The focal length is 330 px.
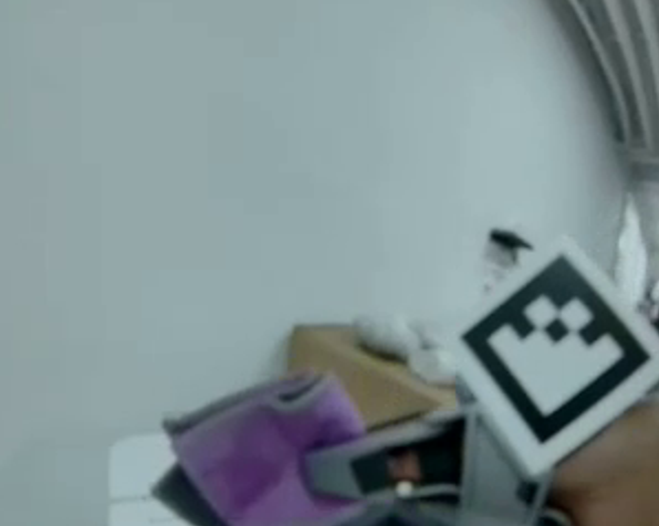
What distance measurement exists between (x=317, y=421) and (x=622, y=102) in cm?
315.3

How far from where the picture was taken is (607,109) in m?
2.21

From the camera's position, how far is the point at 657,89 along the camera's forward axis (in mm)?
1621

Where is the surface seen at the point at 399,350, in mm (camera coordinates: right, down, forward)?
(140, 176, 650)

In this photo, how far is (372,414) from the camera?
20.95 inches

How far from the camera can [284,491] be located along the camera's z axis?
0.562ft

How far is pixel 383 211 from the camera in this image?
3.112 feet

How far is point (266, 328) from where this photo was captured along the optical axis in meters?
0.78

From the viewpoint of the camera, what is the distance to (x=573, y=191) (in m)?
1.87

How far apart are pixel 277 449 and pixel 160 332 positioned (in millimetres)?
557

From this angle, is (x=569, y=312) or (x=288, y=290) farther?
(x=288, y=290)

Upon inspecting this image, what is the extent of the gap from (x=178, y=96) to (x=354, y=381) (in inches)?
25.23

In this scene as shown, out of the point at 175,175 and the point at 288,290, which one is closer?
the point at 175,175

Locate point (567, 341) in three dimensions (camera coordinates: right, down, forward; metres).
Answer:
(0.083, 0.025, 0.096)

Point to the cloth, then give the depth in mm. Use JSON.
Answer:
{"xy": [264, 451], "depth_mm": 175}

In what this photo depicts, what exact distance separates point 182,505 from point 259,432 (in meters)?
0.06

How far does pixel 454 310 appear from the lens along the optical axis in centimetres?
121.0
